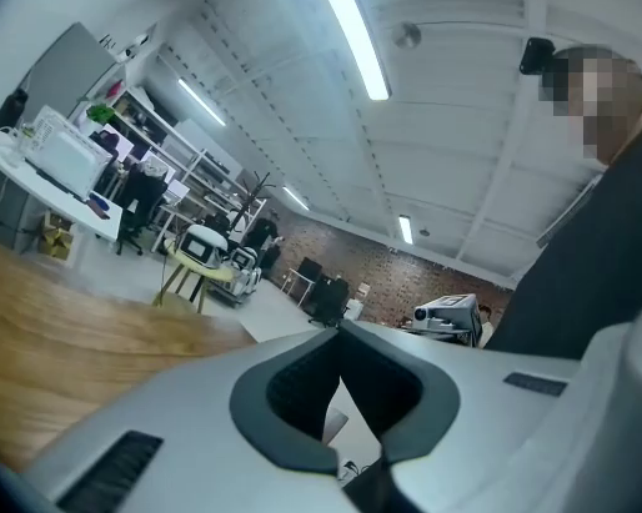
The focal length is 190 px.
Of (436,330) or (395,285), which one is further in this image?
(395,285)

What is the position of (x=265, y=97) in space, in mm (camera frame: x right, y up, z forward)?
(-929, 2430, 2293)

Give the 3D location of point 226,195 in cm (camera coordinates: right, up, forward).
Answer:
(-224.0, 138.5, 407.3)

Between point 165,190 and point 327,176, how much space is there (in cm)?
300.9

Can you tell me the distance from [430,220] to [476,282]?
2.09 m

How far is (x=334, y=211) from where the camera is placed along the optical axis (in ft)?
17.95

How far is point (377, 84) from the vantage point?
103.6cm

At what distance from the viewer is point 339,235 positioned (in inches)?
217.51

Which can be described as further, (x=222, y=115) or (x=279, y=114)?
(x=222, y=115)

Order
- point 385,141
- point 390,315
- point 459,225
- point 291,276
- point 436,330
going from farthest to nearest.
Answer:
1. point 291,276
2. point 390,315
3. point 459,225
4. point 385,141
5. point 436,330

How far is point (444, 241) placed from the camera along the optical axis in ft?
12.33

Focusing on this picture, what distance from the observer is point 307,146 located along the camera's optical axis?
3103 mm

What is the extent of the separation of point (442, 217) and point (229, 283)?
12.054ft

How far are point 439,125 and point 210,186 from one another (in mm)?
4198

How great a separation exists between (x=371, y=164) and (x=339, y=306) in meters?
3.21

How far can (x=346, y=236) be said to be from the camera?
5.42m

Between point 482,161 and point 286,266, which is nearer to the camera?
point 482,161

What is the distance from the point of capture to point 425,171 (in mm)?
2221

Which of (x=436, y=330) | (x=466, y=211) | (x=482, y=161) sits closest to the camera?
(x=436, y=330)

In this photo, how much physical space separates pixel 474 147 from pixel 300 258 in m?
4.97

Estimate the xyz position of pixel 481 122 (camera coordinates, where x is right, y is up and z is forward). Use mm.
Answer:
(1506, 1226, 1134)

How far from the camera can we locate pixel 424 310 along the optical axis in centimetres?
24.4

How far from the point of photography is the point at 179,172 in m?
3.12
